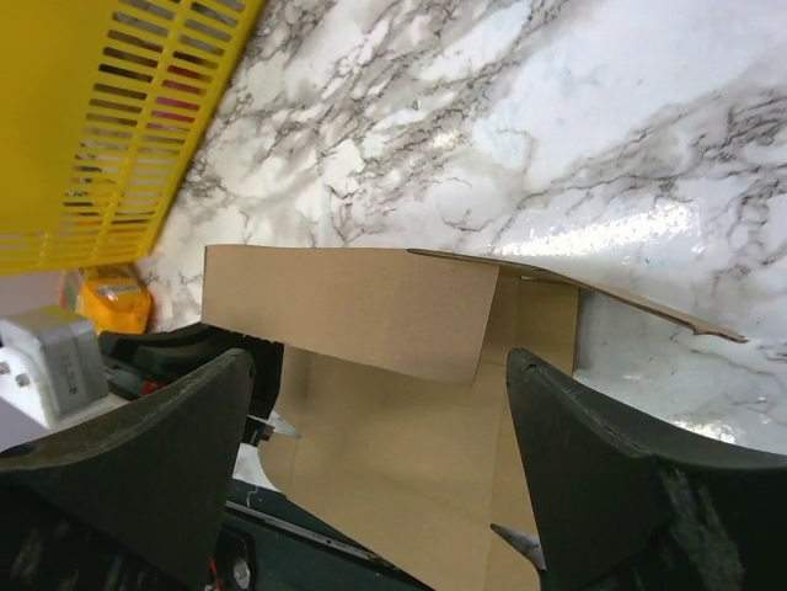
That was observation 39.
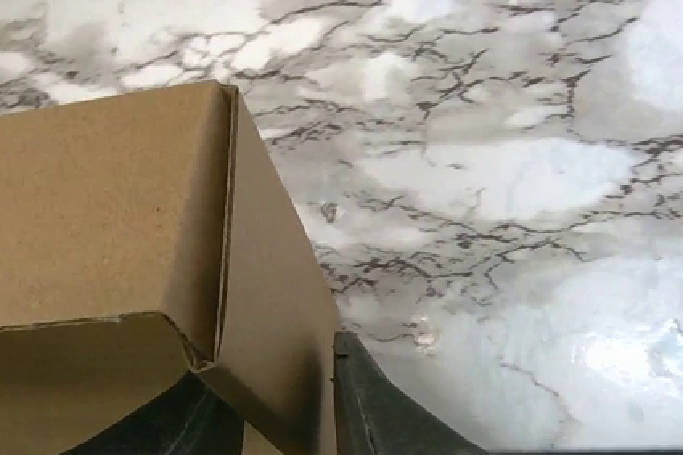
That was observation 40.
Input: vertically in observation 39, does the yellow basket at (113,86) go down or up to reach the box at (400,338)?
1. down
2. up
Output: 1
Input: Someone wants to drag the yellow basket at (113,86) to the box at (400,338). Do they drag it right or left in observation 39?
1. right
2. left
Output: 1
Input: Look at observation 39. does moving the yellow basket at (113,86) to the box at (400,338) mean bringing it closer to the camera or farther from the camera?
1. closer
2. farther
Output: 1
